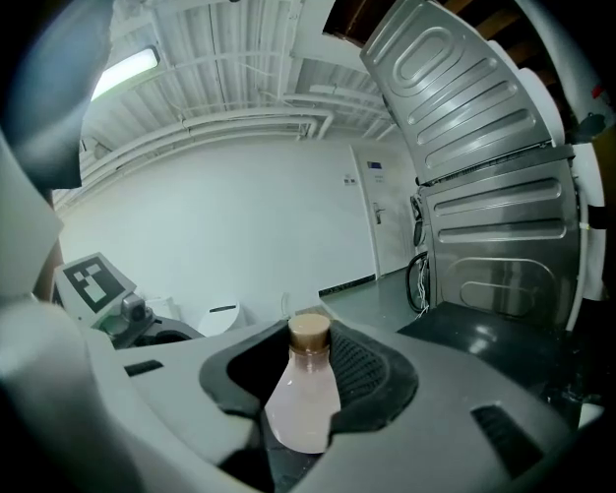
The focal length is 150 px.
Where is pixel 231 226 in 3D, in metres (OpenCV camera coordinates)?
(-0.890, -0.231, 1.624)

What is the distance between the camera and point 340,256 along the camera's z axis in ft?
6.250

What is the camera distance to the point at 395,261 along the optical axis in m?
2.105

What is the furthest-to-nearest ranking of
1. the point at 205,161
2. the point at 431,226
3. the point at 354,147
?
the point at 354,147 → the point at 205,161 → the point at 431,226

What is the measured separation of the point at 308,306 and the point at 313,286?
0.265 metres

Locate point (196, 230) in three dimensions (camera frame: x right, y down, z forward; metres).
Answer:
(-1.329, -0.189, 1.531)

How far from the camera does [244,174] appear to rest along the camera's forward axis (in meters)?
1.658

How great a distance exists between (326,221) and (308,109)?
1.380 metres

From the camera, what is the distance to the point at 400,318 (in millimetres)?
1010

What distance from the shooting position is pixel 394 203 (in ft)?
6.913

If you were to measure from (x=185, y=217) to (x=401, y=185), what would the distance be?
3207mm

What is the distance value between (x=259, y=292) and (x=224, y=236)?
77.5 cm

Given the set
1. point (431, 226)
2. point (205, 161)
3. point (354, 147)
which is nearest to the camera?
point (431, 226)

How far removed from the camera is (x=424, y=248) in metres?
2.138

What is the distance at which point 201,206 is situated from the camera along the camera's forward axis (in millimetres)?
1545

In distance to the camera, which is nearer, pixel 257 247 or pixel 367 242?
pixel 257 247

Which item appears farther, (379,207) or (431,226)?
(379,207)

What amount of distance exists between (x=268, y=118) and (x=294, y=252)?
164.3cm

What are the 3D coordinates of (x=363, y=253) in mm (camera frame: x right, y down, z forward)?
(767, 95, 1978)

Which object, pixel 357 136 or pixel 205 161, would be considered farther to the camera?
pixel 357 136

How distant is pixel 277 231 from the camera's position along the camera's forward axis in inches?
68.34

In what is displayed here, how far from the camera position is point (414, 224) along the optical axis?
2197 millimetres

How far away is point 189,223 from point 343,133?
2.520 m
